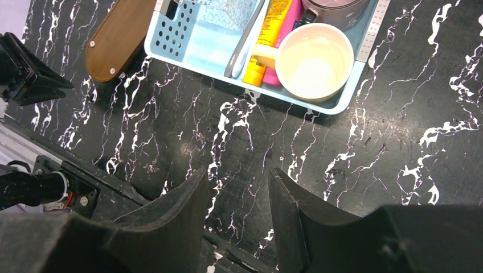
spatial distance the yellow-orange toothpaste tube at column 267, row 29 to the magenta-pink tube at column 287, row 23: 31 mm
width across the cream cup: 80 mm
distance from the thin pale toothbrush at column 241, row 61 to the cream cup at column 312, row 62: 148 mm
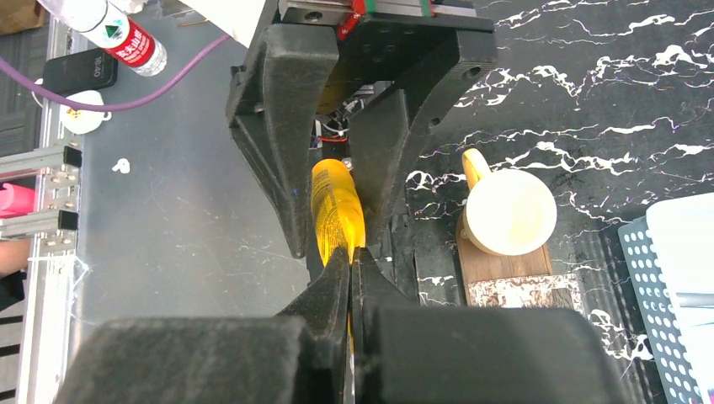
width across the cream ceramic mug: 81 mm
